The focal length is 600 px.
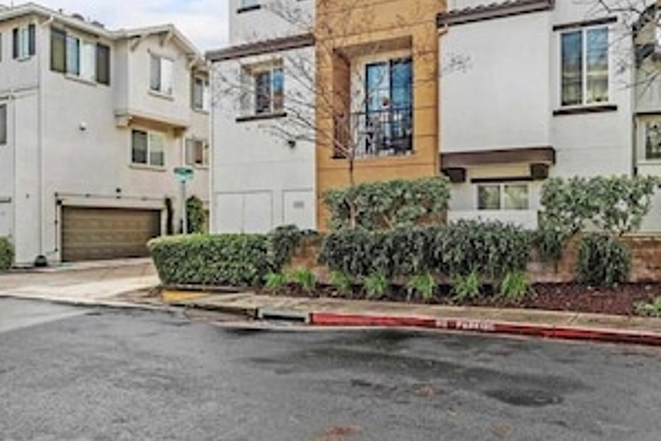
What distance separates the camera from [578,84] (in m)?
13.7

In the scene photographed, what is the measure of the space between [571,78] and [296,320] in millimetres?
8681

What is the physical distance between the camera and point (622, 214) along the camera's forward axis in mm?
11328

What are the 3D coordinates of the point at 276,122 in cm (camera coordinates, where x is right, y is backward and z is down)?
(-142, -1684, -272)

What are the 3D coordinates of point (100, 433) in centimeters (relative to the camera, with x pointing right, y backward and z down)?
(-181, -493, 170)

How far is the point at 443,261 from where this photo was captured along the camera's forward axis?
1188cm

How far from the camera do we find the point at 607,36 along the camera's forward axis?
13.4m

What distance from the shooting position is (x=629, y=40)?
510 inches

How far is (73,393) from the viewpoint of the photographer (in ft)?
20.1

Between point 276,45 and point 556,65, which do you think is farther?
point 276,45

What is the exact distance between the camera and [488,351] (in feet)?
25.5

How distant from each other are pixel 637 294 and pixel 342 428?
813cm

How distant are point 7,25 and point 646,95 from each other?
22653mm

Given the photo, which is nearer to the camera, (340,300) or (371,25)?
(340,300)

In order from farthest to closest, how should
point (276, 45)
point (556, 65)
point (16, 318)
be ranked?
point (276, 45) > point (556, 65) > point (16, 318)

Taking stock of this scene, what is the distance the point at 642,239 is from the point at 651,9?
16.3ft

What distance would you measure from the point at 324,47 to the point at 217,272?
6.45 m

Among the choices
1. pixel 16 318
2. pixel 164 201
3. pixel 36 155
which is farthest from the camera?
pixel 164 201

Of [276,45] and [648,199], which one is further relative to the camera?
[276,45]

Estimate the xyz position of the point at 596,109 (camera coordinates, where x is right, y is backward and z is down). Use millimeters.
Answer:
(6136, -13328, -2560)

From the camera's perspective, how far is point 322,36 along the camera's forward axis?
1586cm

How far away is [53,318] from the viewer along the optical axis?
1119 centimetres

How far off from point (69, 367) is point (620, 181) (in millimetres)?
9906
